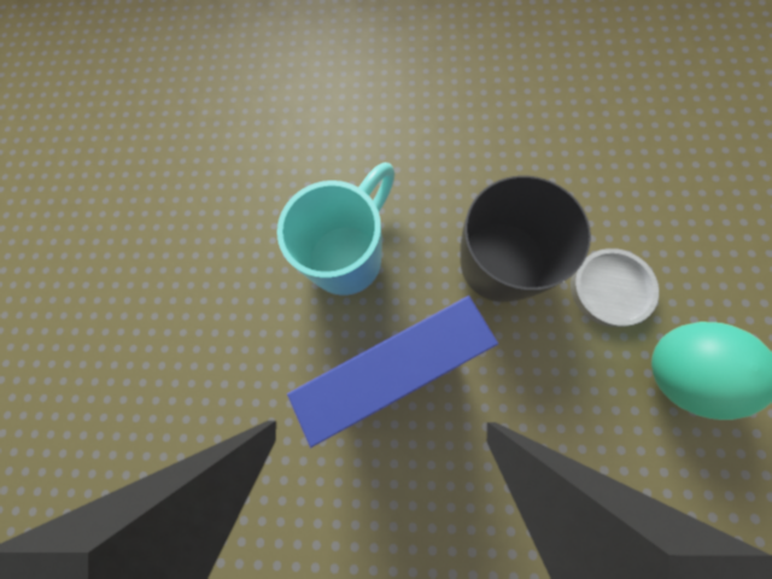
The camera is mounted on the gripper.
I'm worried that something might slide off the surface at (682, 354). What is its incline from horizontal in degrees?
64

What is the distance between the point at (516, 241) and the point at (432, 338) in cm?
18.2

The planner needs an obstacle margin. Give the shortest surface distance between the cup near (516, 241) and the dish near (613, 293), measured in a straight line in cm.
2.3

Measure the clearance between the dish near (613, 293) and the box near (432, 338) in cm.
11.0

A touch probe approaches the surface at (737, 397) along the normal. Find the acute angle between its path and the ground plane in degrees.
53

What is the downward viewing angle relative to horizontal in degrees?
75

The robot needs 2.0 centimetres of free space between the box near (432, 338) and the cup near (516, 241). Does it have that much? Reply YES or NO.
YES.

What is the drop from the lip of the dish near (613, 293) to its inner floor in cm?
0.8

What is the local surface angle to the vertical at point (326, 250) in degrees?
90

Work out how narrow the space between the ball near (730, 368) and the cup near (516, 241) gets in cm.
8.6

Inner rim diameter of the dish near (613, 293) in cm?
5.8

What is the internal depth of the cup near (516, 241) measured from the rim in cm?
6.6

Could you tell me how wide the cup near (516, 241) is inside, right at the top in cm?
8.2

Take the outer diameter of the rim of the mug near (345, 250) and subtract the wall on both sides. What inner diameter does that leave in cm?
6.7

